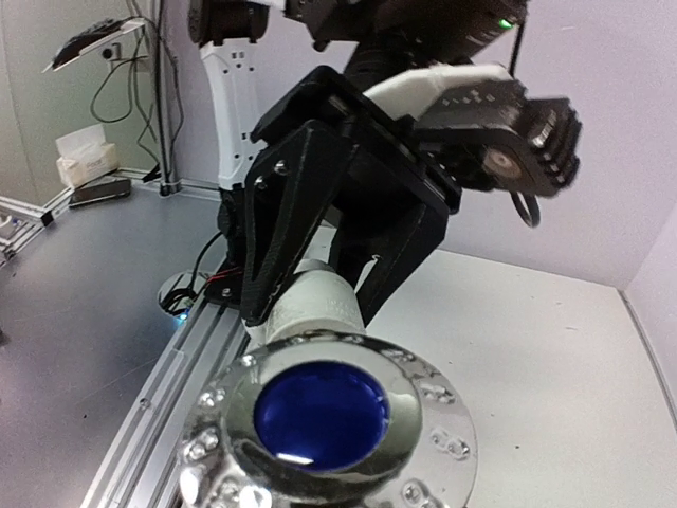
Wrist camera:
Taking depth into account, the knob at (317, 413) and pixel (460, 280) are 581 millimetres apart.
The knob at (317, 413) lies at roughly 81 millimetres from the camera.
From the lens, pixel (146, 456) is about 318 millimetres away.
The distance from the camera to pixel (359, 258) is 189 millimetres.
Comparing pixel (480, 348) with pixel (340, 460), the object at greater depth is pixel (480, 348).
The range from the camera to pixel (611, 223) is 585 millimetres.
